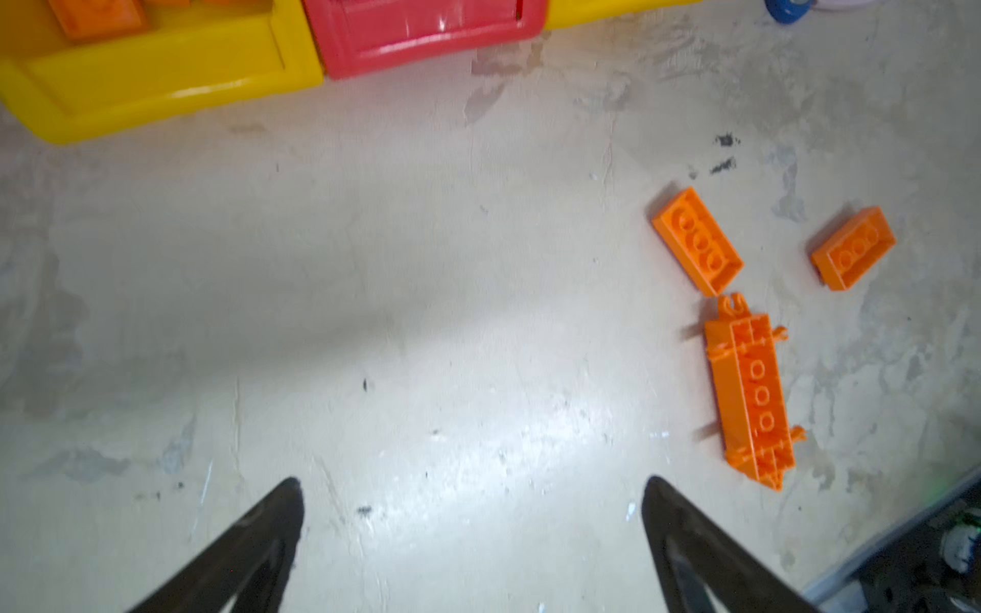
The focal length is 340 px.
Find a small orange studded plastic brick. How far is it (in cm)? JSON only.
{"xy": [686, 226], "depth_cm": 23.2}
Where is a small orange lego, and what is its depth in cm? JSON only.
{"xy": [761, 437], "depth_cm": 22.6}
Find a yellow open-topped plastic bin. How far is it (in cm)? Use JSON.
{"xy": [216, 54], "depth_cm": 14.9}
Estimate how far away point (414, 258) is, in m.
0.203
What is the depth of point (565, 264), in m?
0.222
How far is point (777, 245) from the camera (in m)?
0.257
